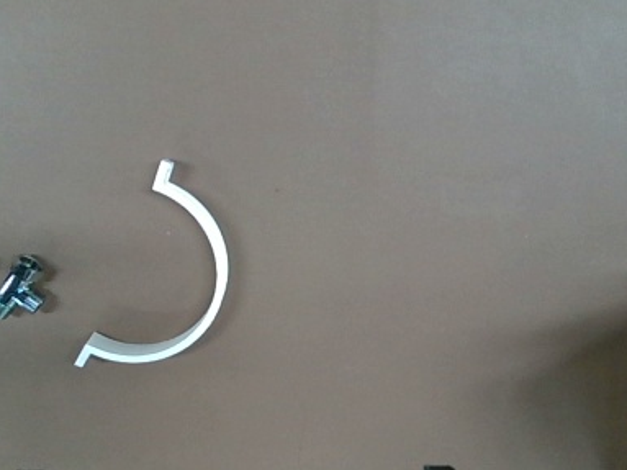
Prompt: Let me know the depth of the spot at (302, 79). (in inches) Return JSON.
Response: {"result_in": 20.8}

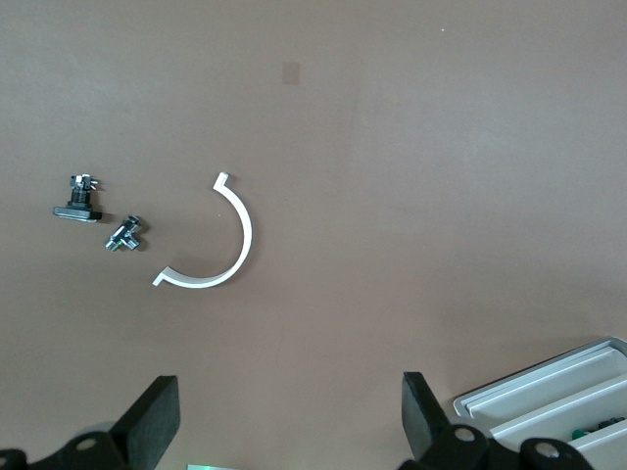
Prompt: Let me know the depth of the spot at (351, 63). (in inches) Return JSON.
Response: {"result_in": 20.7}

